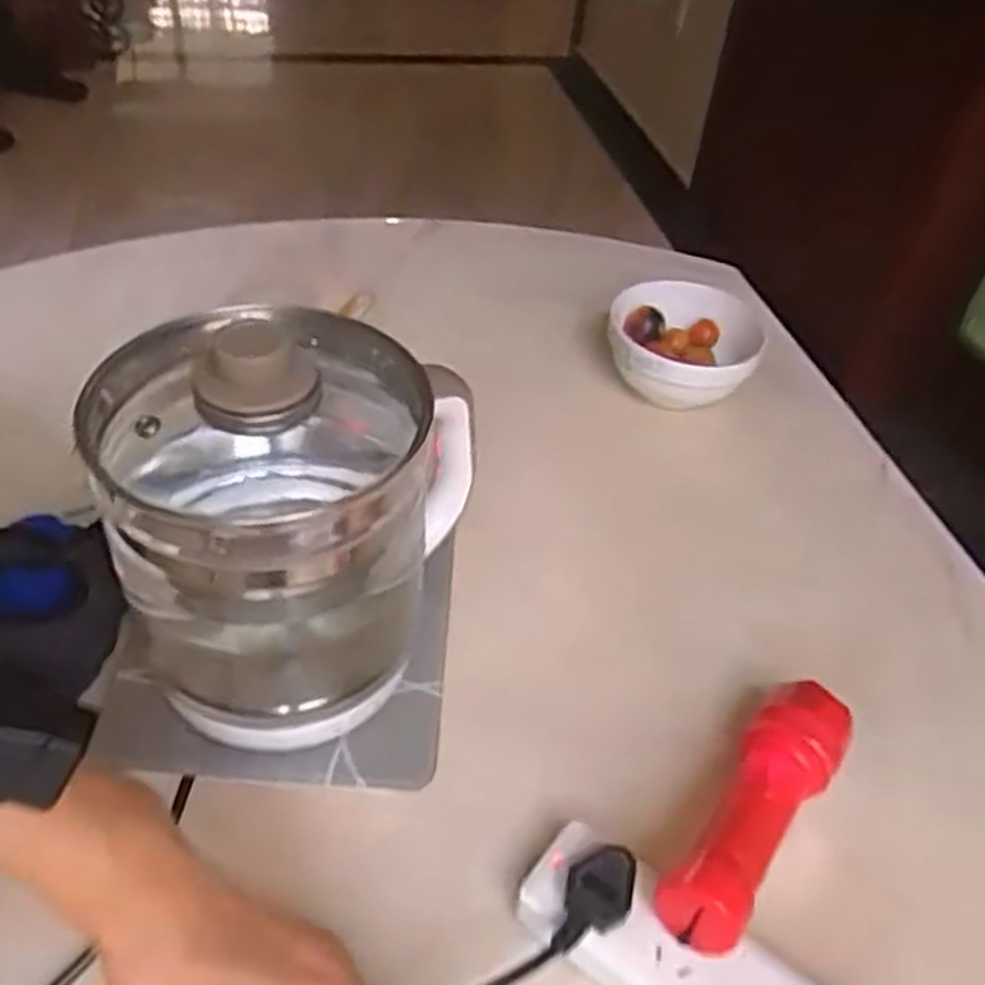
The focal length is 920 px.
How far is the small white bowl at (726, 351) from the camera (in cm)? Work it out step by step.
Edge pixels: (608, 342), (765, 342)
True span ≈ 13.4 cm
Span in pixels = 765 - 608 = 157 px
Depth = focal length · true span / span in pixels = 920 · 13.4 / 157 = 78.5 cm
